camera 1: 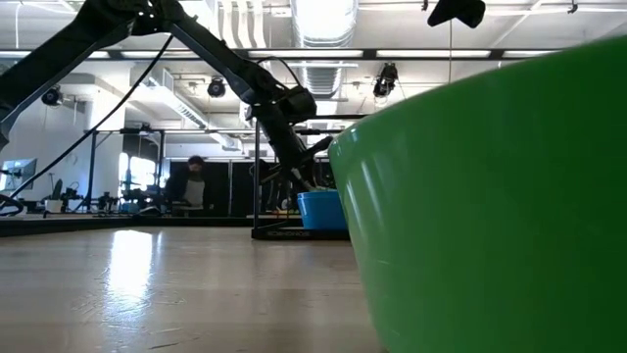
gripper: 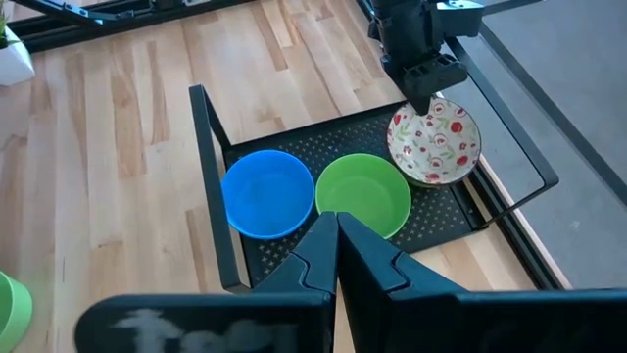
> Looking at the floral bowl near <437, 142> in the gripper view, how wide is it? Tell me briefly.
Roughly 0.116 meters.
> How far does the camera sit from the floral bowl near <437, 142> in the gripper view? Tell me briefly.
Maybe 0.439 meters.
